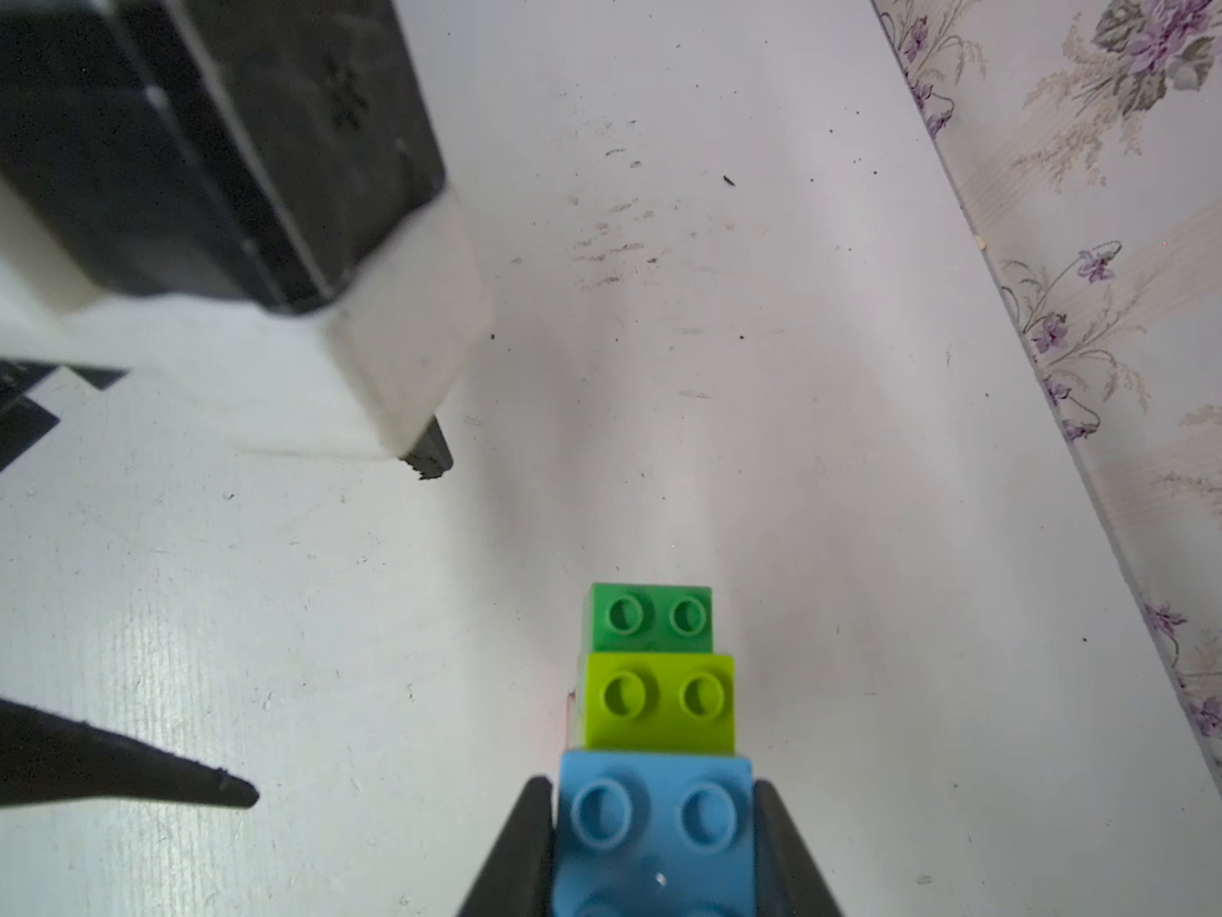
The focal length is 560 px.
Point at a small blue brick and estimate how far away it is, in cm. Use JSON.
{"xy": [653, 880], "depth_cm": 7.9}
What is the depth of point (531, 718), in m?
0.26
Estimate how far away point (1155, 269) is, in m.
0.32
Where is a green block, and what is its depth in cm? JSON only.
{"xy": [637, 617], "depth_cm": 10.1}
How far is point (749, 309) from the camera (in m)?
0.33
